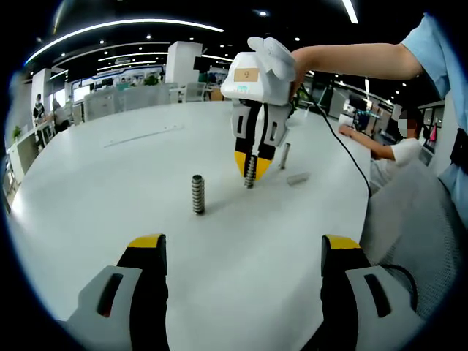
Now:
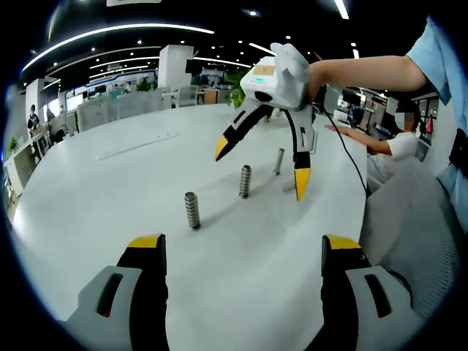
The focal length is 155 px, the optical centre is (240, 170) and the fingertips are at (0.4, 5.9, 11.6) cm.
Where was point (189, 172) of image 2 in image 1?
[194, 161]
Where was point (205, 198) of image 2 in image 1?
[210, 186]
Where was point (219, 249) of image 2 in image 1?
[222, 236]
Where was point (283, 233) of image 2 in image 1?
[286, 227]
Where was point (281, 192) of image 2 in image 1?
[285, 186]
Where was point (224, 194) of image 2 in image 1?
[229, 184]
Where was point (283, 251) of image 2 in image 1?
[285, 244]
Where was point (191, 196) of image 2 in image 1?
[198, 179]
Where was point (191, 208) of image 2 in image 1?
[197, 191]
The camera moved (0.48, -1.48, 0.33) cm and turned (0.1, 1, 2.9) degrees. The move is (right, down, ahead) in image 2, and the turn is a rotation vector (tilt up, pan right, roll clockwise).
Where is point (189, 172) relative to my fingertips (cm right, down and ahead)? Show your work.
Match in image 1: (194, 161)
Lens distortion: small
Corrected for the turn = (194, 161) rotated by (-0.1, -1, -2.9) degrees = (191, 164)
Disparity in y = 164 − 172 = -8 px, too small to triangulate
Estimated depth ≈ 31.2 cm
Right of the camera ≈ -10.8 cm
Down from the camera ≈ 0.3 cm
Offset = (right, down, depth) − fingertips = (-10.8, 0.3, 31.2) − (0.4, 5.9, 11.6) = (-11.2, -5.6, 19.6) cm
If I closed now, would that point be between the fingertips? no
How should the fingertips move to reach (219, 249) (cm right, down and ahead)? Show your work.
Match in image 1: (222, 236)
Lens distortion: too large to triangulate
Estimated depth ≈ 17.2 cm
Right of the camera ≈ -2.7 cm
Down from the camera ≈ 9.7 cm
Offset = (right, down, depth) − fingertips = (-2.7, 9.7, 17.2) − (0.4, 5.9, 11.6) = (-3.1, 3.8, 5.6) cm
If I closed now, would that point be between the fingertips? no
